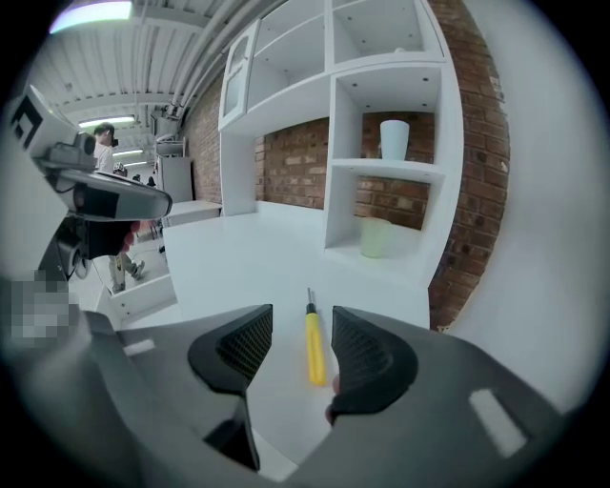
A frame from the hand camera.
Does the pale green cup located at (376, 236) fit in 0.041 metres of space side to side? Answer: No.
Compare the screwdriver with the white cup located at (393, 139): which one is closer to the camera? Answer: screwdriver
